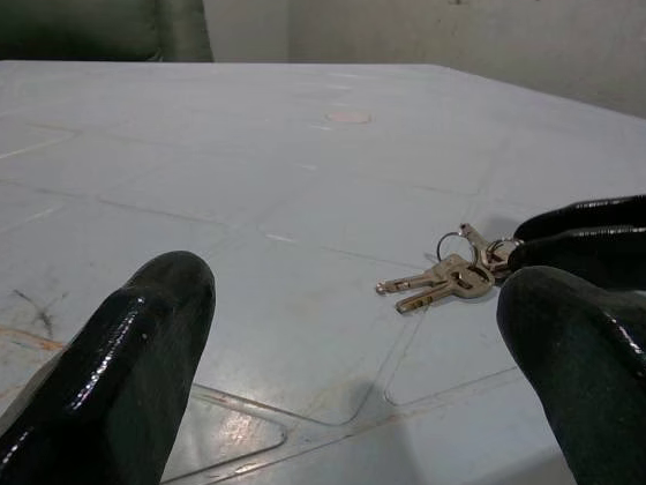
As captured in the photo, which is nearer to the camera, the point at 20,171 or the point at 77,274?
the point at 77,274

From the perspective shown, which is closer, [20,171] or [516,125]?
[20,171]

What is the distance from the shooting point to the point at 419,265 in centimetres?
24.2

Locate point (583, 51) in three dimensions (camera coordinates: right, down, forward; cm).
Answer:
(45.9, -33.7, 81.3)

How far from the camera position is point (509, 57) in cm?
88.9

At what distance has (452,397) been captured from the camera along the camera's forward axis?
165 millimetres

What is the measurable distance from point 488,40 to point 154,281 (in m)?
0.990

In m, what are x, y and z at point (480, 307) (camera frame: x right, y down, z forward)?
(0.072, 0.030, 0.212)

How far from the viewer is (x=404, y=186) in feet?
1.111

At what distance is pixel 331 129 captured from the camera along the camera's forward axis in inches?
18.10

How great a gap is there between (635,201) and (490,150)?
0.232 metres

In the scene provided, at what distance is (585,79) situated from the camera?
81.9 cm

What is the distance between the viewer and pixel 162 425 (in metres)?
0.076

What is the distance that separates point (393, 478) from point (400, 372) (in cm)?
4.5

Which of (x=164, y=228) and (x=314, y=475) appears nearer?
(x=314, y=475)

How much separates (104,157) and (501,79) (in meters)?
0.793

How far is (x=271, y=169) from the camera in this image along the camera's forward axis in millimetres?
357

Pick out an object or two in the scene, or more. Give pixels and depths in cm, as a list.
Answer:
- keys (449, 273): 23.1 cm
